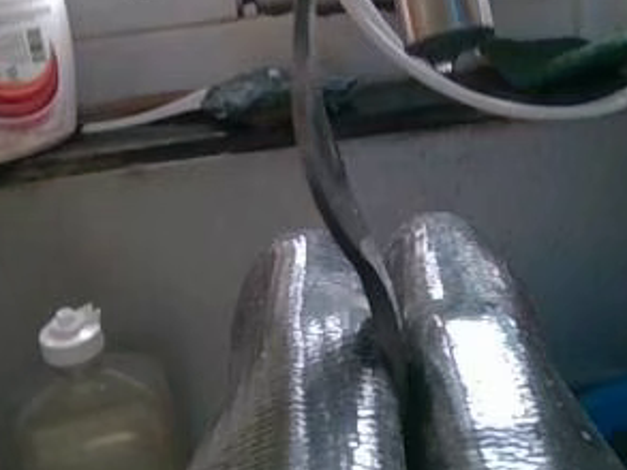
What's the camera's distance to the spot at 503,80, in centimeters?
The distance from the camera to the spot at 503,80 is 42.7 centimeters.
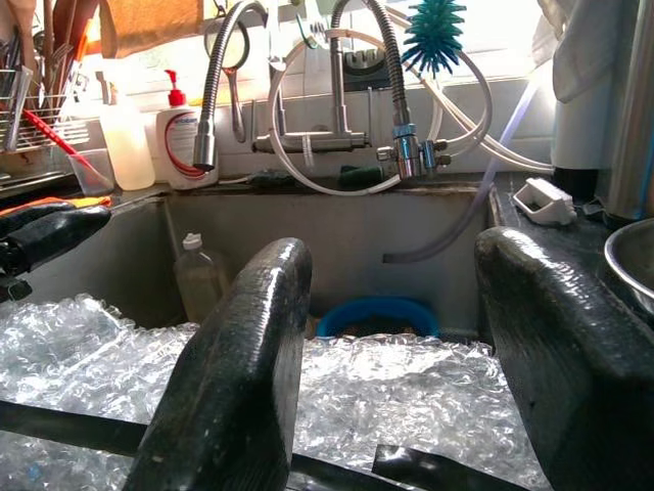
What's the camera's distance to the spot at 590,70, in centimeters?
The distance from the camera to the spot at 590,70 is 36.8 centimeters.
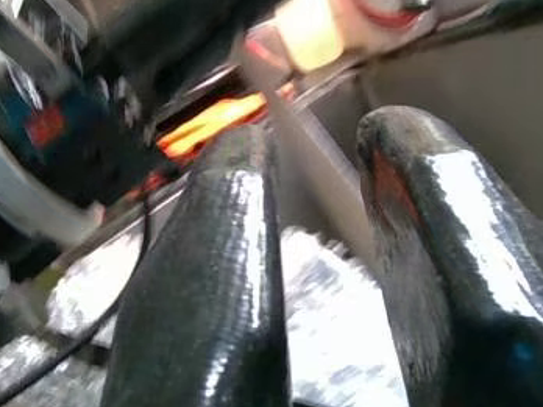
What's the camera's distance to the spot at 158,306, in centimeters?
The distance from the camera to the spot at 158,306 is 6.1 centimeters.
